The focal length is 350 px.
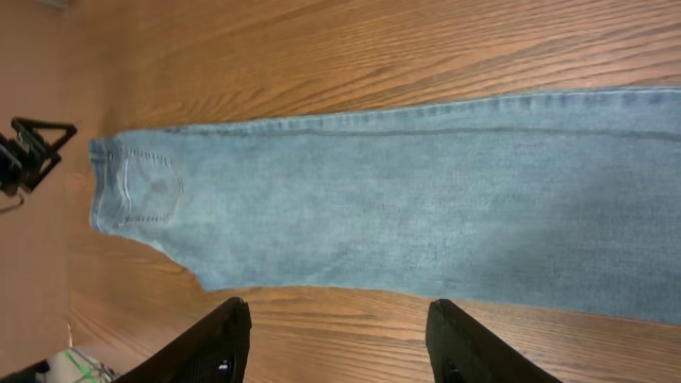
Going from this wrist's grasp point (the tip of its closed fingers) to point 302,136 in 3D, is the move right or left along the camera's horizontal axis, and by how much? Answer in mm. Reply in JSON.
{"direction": "left", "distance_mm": 44}

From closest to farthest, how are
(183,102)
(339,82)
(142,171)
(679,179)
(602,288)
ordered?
1. (679,179)
2. (602,288)
3. (339,82)
4. (183,102)
5. (142,171)

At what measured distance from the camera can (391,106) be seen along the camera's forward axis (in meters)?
0.379

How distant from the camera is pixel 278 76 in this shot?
462 mm

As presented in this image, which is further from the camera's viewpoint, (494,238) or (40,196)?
(40,196)

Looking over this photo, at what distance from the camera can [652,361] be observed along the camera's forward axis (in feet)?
0.894

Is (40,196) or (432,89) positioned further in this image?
(40,196)

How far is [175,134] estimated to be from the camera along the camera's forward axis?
58.4 cm

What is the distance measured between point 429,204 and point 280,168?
0.681 feet

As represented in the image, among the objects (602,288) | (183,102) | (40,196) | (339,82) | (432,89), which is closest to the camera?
(602,288)

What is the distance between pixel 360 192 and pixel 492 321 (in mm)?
190

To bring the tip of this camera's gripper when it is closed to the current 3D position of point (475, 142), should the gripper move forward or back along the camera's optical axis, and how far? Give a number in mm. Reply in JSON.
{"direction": "forward", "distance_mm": 241}

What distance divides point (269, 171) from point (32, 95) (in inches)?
27.92

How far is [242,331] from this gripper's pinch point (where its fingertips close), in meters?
0.025

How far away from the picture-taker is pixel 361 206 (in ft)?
1.326

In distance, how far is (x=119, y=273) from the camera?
70.8 cm

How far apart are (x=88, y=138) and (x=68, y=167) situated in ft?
0.403

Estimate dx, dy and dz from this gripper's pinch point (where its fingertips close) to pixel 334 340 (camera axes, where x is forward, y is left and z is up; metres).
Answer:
(0.339, 0.003, -0.155)

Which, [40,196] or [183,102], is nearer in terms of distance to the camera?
[183,102]

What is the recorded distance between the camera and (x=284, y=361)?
1.570 ft

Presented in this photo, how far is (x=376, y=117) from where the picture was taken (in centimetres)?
38.9

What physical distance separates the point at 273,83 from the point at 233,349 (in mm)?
429

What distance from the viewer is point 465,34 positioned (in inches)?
13.20

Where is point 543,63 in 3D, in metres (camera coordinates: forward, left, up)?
(0.302, -0.182, 0.112)

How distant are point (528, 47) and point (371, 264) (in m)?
0.268

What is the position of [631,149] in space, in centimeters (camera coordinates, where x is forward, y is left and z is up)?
(27.3, -23.5, 3.2)

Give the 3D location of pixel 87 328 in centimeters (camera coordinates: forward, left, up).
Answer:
(79.9, 58.4, -32.3)
